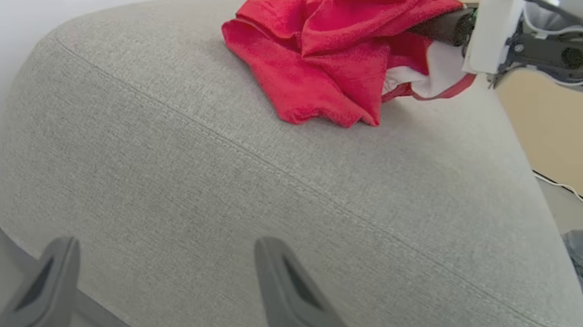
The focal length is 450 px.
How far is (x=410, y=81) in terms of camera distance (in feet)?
1.40

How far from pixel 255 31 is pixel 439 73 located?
158 millimetres

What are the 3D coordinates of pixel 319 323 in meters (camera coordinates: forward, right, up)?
(0.086, 0.005, -0.030)

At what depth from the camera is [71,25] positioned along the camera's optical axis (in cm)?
38.8

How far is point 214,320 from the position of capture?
36.9 centimetres

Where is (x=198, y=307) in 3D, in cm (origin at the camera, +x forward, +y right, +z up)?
(36.7, -7.7, -12.4)

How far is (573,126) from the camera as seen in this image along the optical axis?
1.83m

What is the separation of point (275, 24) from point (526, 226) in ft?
0.85

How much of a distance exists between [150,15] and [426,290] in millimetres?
352

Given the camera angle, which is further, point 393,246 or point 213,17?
point 213,17

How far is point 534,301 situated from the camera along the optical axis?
0.36 m

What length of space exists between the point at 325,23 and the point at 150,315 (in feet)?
0.96

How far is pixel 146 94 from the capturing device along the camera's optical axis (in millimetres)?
354

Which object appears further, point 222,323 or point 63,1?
point 63,1

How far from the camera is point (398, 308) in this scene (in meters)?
0.34

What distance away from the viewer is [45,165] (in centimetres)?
36.2

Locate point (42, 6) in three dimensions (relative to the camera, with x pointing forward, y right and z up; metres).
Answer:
(0.473, -0.284, 0.186)

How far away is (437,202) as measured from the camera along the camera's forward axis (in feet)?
1.23

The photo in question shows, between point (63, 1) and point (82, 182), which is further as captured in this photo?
point (63, 1)

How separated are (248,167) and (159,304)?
0.15 meters

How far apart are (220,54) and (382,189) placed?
0.18 m
